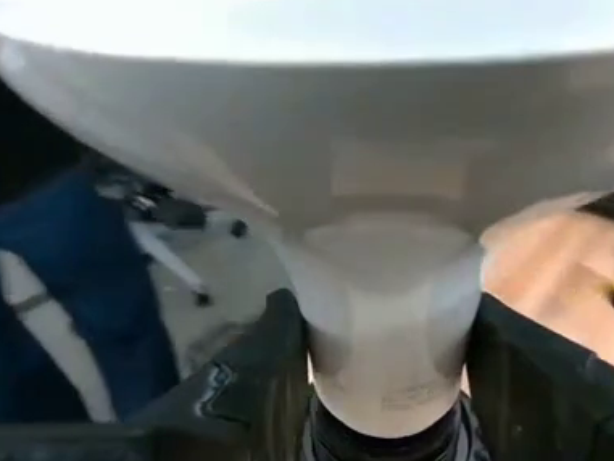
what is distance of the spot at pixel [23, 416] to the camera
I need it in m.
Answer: 0.817 metres
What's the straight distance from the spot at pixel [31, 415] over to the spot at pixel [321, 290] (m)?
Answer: 0.901 metres
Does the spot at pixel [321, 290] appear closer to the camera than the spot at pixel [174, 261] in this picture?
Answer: Yep
